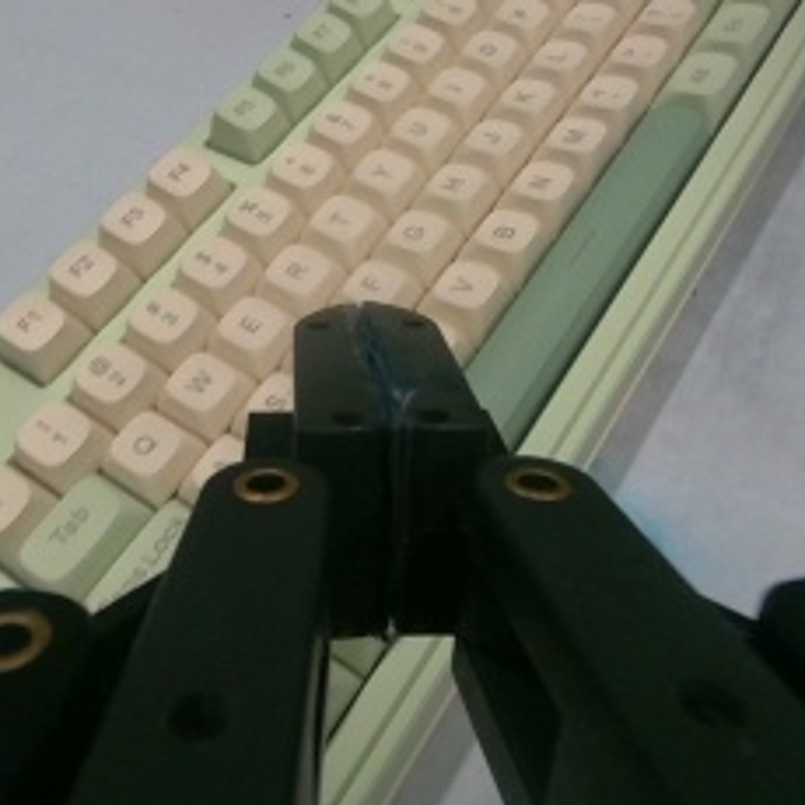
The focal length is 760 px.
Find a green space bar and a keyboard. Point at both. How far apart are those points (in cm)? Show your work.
Green space bar: pixel (516, 369), depth ≈ 16.4 cm
Keyboard: pixel (474, 162), depth ≈ 19.9 cm
Difference in the image plane ≈ 5.7 cm
Depth difference = 19.9 - 16.4 = 3.5 cm
Total distance = sqrt(difference in the image plane^2 + depth difference^2) = sqrt(5.7^2 + 3.5^2) = 6.7 cm
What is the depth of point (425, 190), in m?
0.194
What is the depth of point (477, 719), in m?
0.083
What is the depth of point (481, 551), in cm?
7.9
